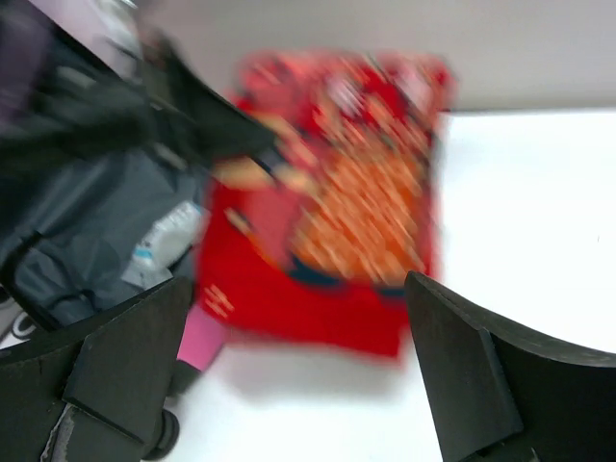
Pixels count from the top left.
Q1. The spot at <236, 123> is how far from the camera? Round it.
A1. About 12in.

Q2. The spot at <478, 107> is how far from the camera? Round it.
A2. About 23in.

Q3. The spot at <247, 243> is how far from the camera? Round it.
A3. About 12in.

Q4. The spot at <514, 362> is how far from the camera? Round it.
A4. About 3in.

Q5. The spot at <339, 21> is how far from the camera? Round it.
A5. About 23in.

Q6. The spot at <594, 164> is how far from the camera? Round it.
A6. About 18in.

